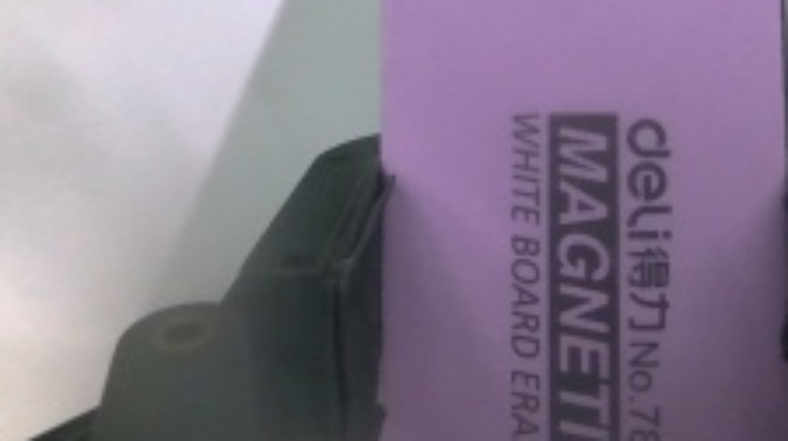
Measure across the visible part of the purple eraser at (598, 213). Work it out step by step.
Real span ≈ 4.3 cm
Edge pixels: (390, 213), (782, 213)
Span in pixels = 782 - 390 = 392 px
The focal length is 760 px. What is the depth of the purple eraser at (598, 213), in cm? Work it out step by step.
Depth = focal length × real span / span in pixels = 760 × 4.3 / 392 = 8.3 cm
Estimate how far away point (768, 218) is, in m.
0.08
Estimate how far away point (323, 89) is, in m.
0.19
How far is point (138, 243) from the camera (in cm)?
29.4
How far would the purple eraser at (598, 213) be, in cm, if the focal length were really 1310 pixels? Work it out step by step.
Depth = focal length × real span / span in pixels = 1310 × 4.3 / 392 = 14.4 cm
